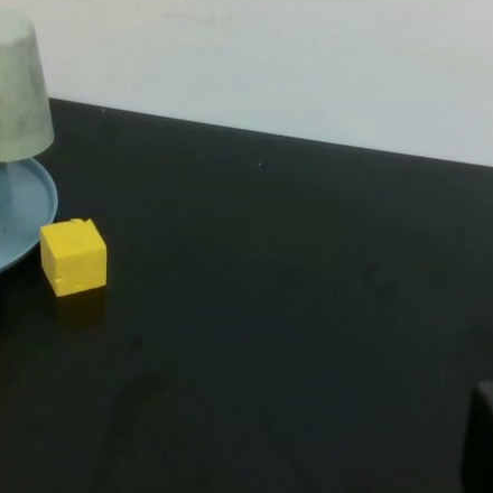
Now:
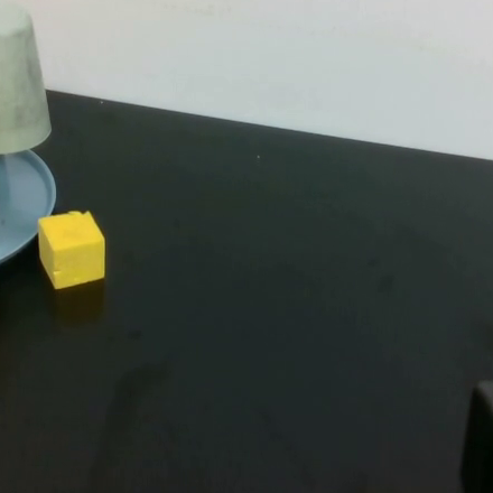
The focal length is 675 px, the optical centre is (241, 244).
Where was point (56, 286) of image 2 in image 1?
[58, 293]
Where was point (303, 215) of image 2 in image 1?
[304, 222]
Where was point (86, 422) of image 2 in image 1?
[88, 430]
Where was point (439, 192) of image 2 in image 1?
[441, 199]
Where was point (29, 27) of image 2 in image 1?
[32, 36]
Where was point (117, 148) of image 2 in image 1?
[118, 156]
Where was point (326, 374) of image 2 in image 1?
[328, 382]
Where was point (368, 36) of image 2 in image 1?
[369, 44]
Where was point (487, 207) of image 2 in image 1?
[489, 215]
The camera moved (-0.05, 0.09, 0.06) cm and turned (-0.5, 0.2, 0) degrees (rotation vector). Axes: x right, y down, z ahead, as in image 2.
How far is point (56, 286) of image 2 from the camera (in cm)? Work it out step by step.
Match in image 1: (58, 293)
Lens distortion: small
Without the rotation = (58, 293) rotated by (0.5, -0.2, 0) degrees = (56, 287)
Shift in y = 287 - 286 = 1 px, too small to triangulate
Depth ≈ 45.2 cm
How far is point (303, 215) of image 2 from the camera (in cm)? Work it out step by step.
Match in image 1: (304, 222)
Lens distortion: small
Without the rotation = (304, 222) rotated by (0.5, -0.2, 0) degrees = (302, 216)
Shift in x = 302 - 303 = -1 px, too small to triangulate
Depth ≈ 55.6 cm
